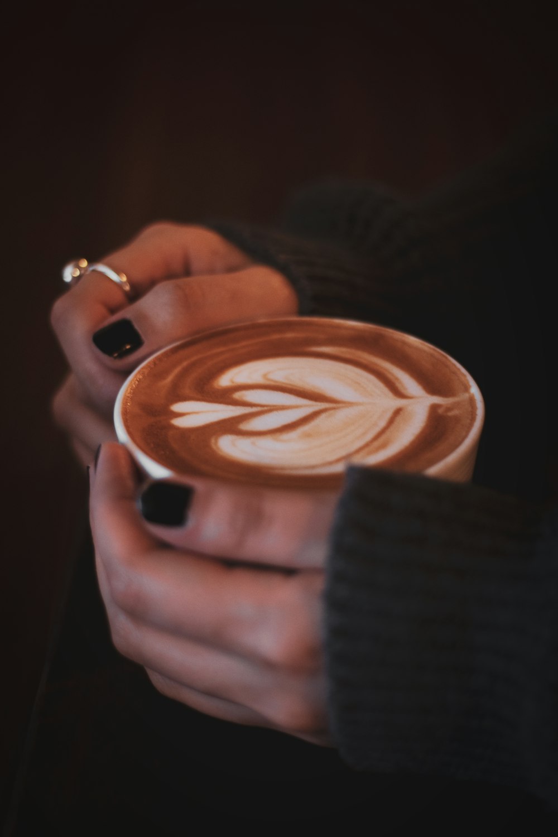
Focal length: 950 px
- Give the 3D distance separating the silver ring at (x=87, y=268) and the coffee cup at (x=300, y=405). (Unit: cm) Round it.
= 11
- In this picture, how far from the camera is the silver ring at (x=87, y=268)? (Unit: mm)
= 327
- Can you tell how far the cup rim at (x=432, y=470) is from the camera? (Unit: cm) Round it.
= 23
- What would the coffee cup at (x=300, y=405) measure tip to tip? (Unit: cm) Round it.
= 10
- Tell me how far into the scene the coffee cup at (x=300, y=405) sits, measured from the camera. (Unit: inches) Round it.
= 10
